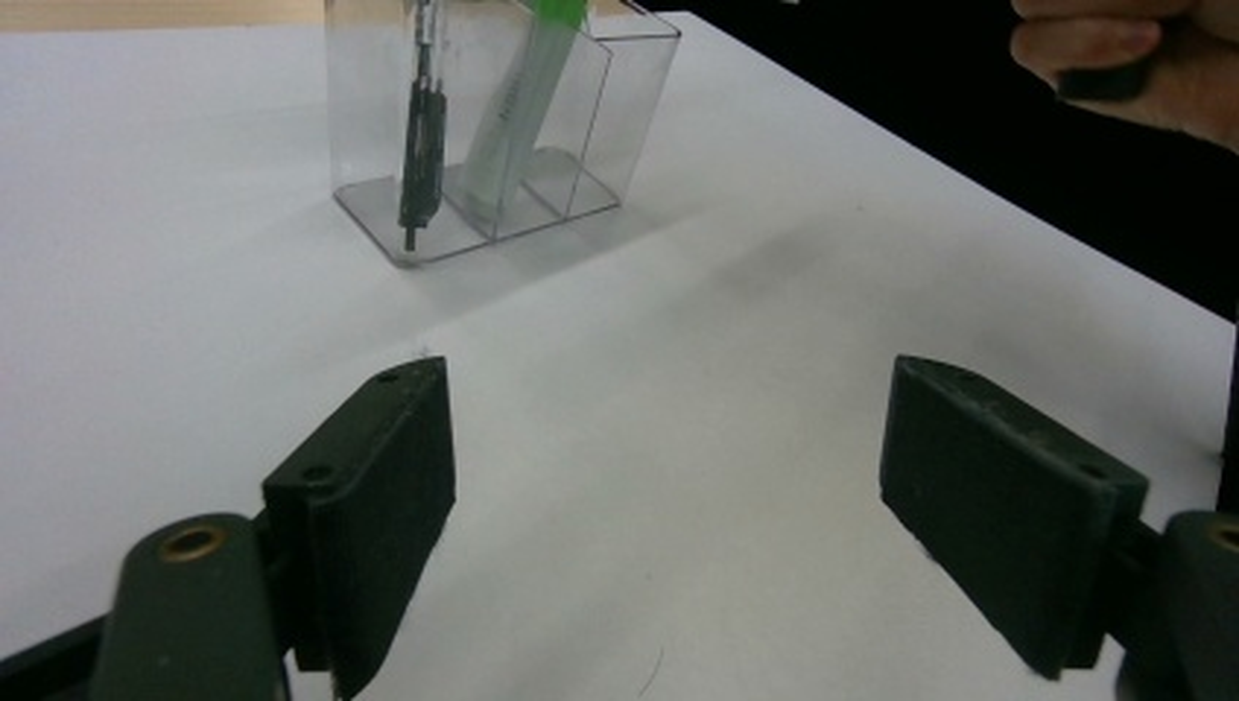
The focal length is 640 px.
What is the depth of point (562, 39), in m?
0.218
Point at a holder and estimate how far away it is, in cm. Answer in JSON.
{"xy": [492, 94], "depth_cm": 21.3}
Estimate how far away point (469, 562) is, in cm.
17.0
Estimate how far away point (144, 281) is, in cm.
20.5
